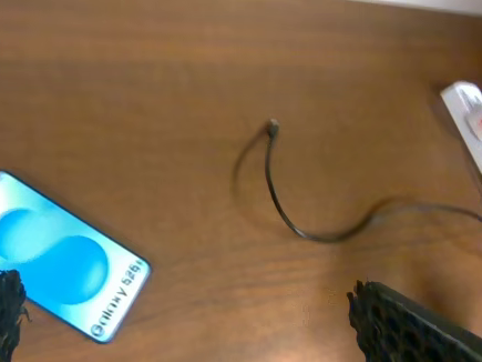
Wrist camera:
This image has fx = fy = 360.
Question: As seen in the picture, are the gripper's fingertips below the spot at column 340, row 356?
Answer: no

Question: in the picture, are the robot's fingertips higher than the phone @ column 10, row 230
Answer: no

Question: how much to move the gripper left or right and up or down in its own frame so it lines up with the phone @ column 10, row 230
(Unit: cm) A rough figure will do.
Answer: 15 cm left, 10 cm down

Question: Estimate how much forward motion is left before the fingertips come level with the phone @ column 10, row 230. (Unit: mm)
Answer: 171 mm

